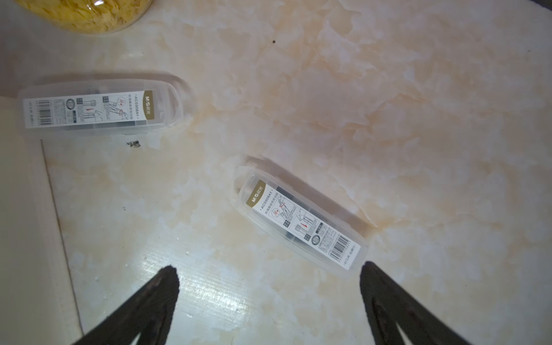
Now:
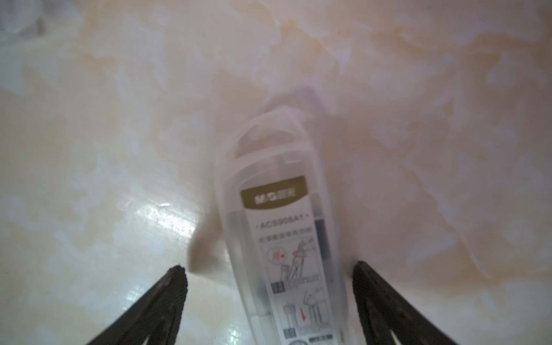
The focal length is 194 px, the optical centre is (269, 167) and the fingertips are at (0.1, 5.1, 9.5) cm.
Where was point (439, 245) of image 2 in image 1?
[350, 210]
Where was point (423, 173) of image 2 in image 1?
[337, 177]
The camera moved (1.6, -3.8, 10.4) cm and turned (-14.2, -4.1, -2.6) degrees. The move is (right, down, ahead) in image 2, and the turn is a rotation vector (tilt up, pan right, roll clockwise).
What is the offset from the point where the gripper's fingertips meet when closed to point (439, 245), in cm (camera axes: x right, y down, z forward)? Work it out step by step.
Same point in image 1: (350, 210)
Lens distortion: small
With the camera's turn undone = (350, 210) rotated by (14.2, 4.1, 2.6) degrees = (364, 166)
Shift in y = 166 - 245 = -79 px
Pixels from centre = 166 - 167 = -1 px
Depth = (focal length × move down - pixels from centre × move ahead) / shift = (194 × (-3.8) - (-1) × 10.4) / (-79) = (-737.2 - (-10.4)) / (-79) = -726.8 / (-79) = 9.2 cm
Right of the camera ≈ 8.1 cm
Down from the camera ≈ 3.5 cm
Offset = (right, down, depth) - fingertips = (8.1, 3.5, 9.2) - (0.1, 5.1, 9.5) = (8.0, -1.6, -0.3) cm
Between the fingers? no
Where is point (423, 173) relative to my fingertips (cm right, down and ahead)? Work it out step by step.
Same point in image 1: (337, 177)
Lens distortion: small
With the camera's turn undone = (337, 177) rotated by (14.2, 4.1, 2.6) degrees = (355, 132)
Shift in x = 355 - 423 = -68 px
Pixels from centre = 355 - 269 = 86 px
Depth = (focal length × move right - pixels from centre × move ahead) / shift = (194 × 1.6 - 86 × 10.4) / (-68) = (310.4 - 894.4) / (-68) = -584 / (-68) = 8.6 cm
Right of the camera = (x - centre x) × depth / focal length = (423 - 269) × 8.6 / 194 = 6.8 cm
Down from the camera = (y - centre y) × depth / focal length = (173 - 167) × 8.6 / 194 = 0.3 cm
Offset = (right, down, depth) - fingertips = (6.8, 0.3, 8.6) - (0.1, 5.1, 9.5) = (6.7, -4.8, -0.9) cm
Between the fingers? no
